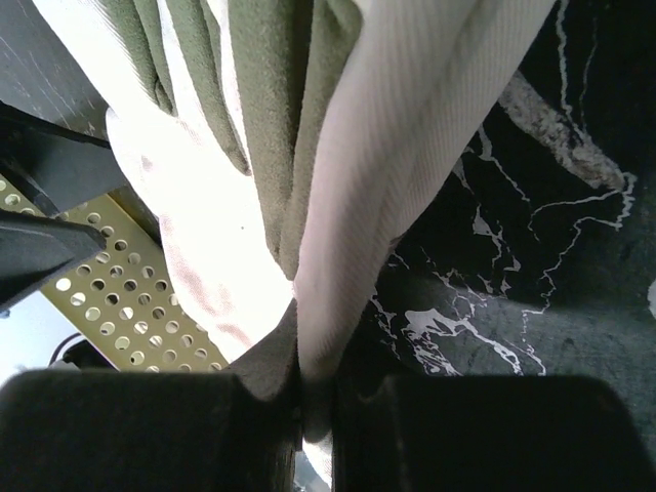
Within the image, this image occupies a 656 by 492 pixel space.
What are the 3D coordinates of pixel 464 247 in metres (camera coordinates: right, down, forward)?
(0.039, -0.001, 0.114)

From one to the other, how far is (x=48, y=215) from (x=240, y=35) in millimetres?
222

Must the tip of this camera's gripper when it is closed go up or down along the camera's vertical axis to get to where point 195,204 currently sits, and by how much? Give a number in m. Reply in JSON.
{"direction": "up", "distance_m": 0.038}

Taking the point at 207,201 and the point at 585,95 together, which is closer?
the point at 585,95

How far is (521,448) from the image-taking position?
0.097 ft

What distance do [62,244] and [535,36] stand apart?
0.572 feet

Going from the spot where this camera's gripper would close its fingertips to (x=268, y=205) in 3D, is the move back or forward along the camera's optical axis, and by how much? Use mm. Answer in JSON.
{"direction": "back", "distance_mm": 49}

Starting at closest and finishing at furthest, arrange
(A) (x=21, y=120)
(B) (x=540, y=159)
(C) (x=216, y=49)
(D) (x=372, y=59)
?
(D) (x=372, y=59)
(B) (x=540, y=159)
(C) (x=216, y=49)
(A) (x=21, y=120)

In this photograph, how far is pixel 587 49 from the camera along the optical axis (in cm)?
6.7

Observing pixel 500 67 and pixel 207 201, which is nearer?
pixel 500 67

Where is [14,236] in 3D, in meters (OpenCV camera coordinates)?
(-0.123, -0.006, 0.155)

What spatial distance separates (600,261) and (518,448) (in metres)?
0.078

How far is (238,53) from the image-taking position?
0.080 meters

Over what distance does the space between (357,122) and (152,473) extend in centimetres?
5.3

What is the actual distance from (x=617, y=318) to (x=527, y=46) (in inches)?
2.72

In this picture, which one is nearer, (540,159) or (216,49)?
(540,159)

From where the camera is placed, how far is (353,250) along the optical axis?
0.245 feet

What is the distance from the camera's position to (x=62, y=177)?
8.85 inches

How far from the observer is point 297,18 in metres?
0.072

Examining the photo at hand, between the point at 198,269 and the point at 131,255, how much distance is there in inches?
5.97

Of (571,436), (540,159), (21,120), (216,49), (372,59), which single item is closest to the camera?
(571,436)

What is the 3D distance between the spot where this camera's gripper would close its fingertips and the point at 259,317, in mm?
45

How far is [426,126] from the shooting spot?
2.64 inches

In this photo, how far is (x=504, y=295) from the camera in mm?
116

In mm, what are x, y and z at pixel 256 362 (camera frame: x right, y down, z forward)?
(-15, 23, 83)

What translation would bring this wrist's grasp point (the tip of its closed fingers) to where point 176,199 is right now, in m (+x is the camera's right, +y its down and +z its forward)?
(-0.062, -0.041, 0.020)

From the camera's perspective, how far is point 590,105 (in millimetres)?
72
